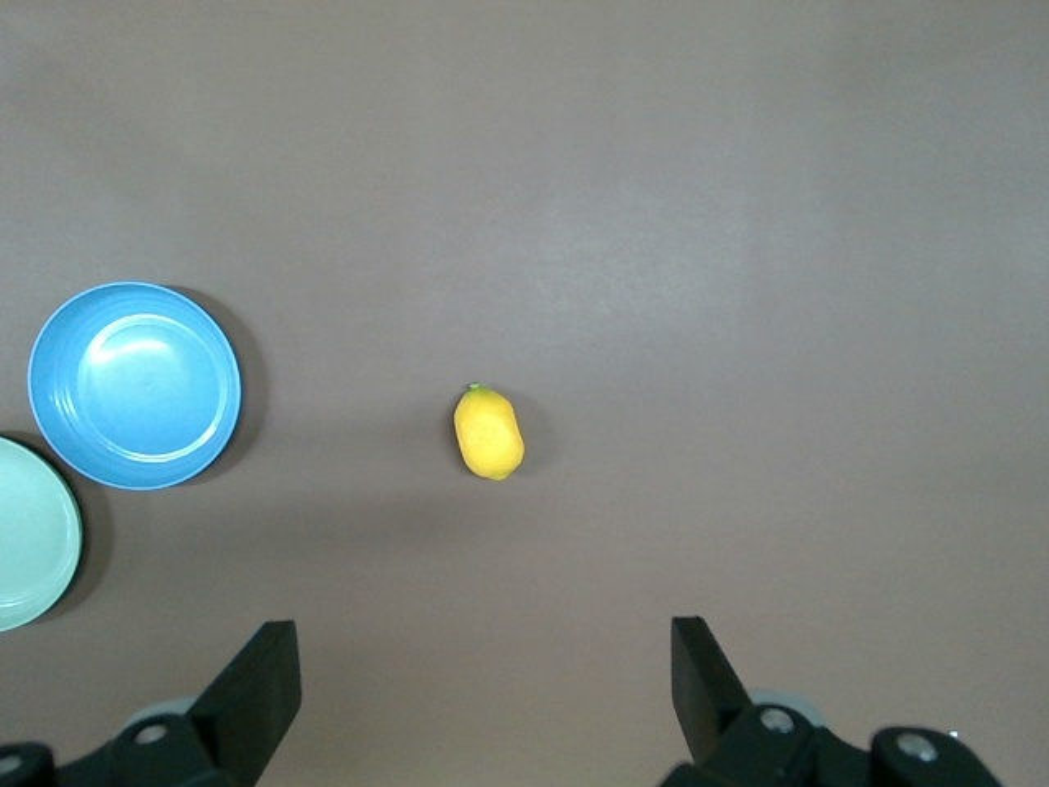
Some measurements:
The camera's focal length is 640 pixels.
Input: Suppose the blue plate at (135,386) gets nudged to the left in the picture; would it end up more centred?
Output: no
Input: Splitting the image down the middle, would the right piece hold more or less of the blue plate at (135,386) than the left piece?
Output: less
